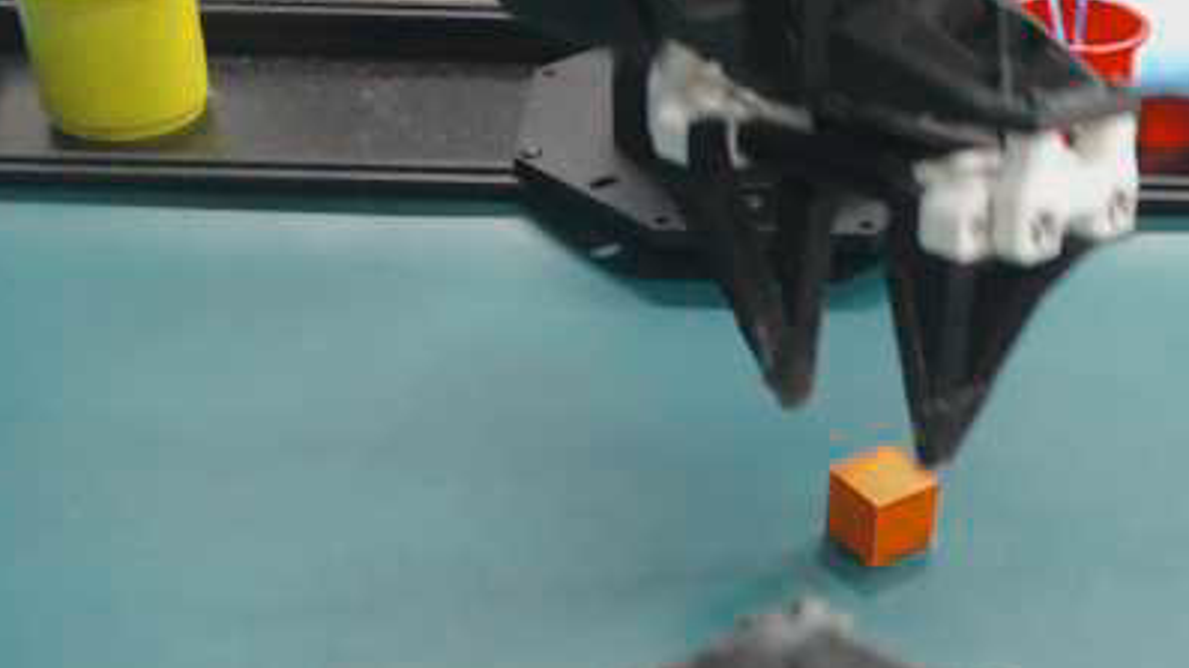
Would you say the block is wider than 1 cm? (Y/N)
Y
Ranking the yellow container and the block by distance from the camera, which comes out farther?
the yellow container
